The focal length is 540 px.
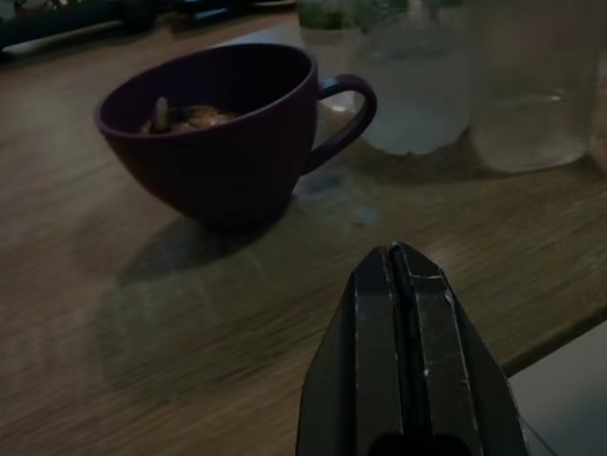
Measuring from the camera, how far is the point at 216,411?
0.473 feet

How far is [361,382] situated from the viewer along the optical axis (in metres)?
0.072

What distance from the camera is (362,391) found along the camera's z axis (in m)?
0.071

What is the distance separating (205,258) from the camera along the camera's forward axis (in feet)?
0.786

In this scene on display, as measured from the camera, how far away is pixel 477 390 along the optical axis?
70mm

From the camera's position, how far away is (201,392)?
0.528ft

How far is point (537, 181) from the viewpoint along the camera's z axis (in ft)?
0.760

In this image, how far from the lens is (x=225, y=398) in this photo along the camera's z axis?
0.146 meters

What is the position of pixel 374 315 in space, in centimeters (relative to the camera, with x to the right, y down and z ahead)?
(1.1, 1.3, 8.4)

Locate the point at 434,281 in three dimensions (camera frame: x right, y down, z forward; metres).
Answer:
(0.023, 0.009, 0.092)

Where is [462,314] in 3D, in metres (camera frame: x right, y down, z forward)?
(0.026, 0.014, 0.086)

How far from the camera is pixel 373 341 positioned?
0.256 ft
